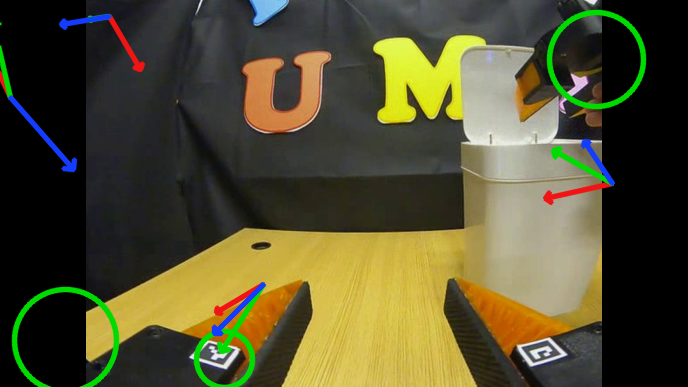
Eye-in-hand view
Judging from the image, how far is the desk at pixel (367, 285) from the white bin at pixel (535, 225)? 300 mm
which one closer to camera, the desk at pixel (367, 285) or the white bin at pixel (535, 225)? the white bin
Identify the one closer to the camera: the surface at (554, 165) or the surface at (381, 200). the surface at (554, 165)
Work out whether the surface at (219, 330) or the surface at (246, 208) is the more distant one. the surface at (246, 208)
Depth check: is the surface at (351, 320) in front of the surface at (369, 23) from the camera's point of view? yes
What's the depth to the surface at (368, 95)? 742 mm
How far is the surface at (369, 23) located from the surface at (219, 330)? 897 mm
